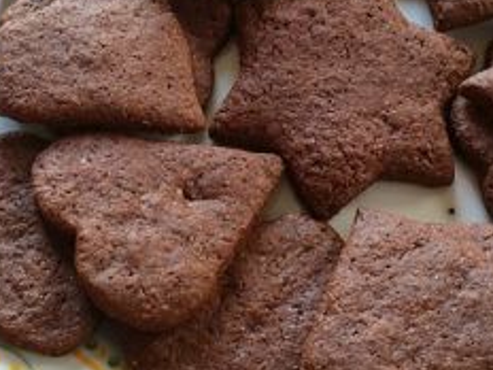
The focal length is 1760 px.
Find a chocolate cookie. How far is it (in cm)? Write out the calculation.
Position in the image: (343, 92)
Edge pixels: (241, 58), (445, 126)
Span in pixels = sqrt((445 - 241)^2 + (126 - 58)^2) = 215 px
Physical span ≈ 5.6 cm
Distance from the camera = focal length * physical span / span in pixels = 1760 * 5.6 / 215 = 45.8 cm
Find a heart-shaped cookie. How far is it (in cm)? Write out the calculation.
Position in the image: (151, 220)
Edge pixels: (39, 205), (247, 232)
Span in pixels = sqrt((247 - 39)^2 + (232 - 205)^2) = 210 px
Physical span ≈ 5.1 cm
Distance from the camera = focal length * physical span / span in pixels = 1760 * 5.1 / 210 = 42.7 cm
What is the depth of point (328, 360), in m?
0.42
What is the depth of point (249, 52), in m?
0.46
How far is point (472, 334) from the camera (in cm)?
41.6
